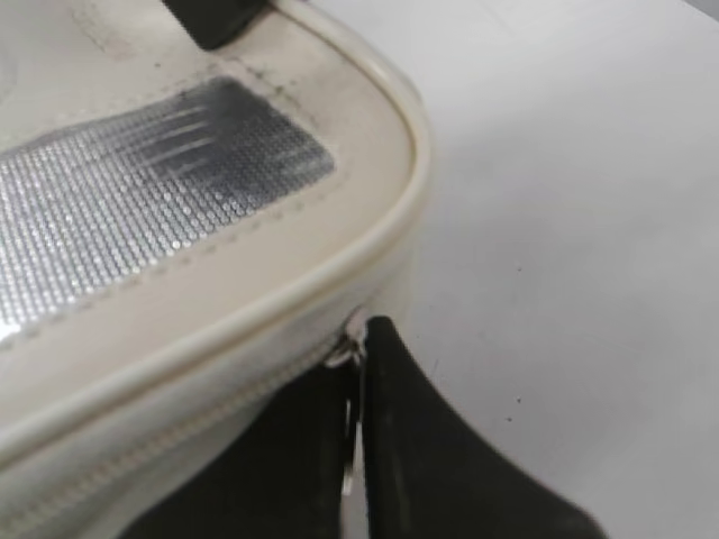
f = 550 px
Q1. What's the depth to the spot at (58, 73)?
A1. Approximately 115 millimetres.

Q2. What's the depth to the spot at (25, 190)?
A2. Approximately 93 millimetres.

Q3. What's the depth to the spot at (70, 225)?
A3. Approximately 86 millimetres.

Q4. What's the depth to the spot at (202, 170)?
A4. Approximately 91 millimetres.

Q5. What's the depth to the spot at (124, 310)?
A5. Approximately 74 millimetres.

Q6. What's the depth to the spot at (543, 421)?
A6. Approximately 221 millimetres.

